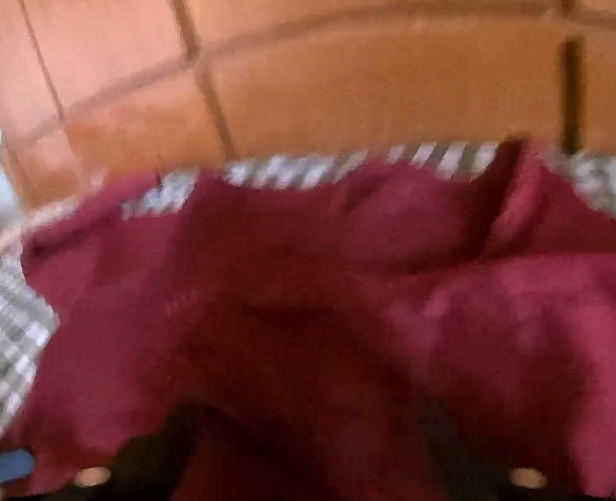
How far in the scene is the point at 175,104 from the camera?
1.504 feet

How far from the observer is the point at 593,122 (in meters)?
0.252

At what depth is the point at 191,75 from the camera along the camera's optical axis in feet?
1.383

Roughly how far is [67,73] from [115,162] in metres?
0.187

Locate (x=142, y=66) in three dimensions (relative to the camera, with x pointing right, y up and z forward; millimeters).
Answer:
(-216, 251, 441)

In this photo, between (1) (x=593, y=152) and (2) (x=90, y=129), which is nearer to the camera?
(1) (x=593, y=152)

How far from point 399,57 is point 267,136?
0.581ft

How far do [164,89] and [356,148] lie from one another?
264 millimetres

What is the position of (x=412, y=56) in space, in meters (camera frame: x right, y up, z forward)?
(0.091, 0.176, 0.307)

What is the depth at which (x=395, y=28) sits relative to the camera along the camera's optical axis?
11.71 inches

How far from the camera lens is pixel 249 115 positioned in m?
0.422

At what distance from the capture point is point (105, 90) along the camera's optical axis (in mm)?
494

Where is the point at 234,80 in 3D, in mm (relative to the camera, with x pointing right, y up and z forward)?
(-81, 194, 403)

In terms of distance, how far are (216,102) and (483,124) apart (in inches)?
11.63

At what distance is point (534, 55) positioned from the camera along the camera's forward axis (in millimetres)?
251

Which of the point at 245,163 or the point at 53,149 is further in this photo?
the point at 53,149

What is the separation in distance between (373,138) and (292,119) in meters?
0.091

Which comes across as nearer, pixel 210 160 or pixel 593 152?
pixel 593 152

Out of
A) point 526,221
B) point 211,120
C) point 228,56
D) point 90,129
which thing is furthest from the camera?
point 90,129

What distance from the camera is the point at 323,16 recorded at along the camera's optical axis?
318mm

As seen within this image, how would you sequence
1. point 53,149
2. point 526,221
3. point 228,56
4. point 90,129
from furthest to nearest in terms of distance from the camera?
point 53,149
point 90,129
point 228,56
point 526,221

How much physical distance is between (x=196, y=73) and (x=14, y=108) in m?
0.563

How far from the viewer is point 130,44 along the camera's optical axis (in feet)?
1.394
